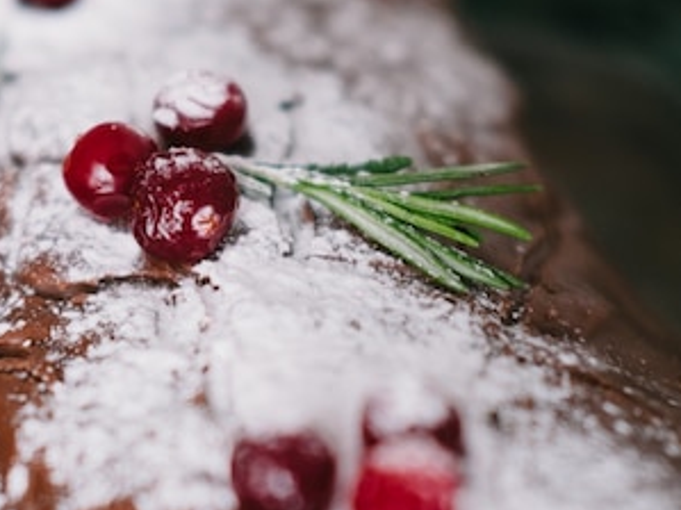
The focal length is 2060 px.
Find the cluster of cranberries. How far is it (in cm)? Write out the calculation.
Pixel: (379, 488)
Opposite edges: (233, 486), (461, 474)
Apparent size = √((461 − 233)² + (486 − 474)²) = 228 px
Actual size ≈ 2.9 cm
Distance from the camera = focal length × actual size ÷ apparent size = 2060 × 2.9 ÷ 228 = 26.2 cm
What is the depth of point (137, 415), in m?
0.29
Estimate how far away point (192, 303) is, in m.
0.30
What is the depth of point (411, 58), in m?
0.36
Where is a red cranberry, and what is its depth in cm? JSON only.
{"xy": [406, 504], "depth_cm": 26.1}
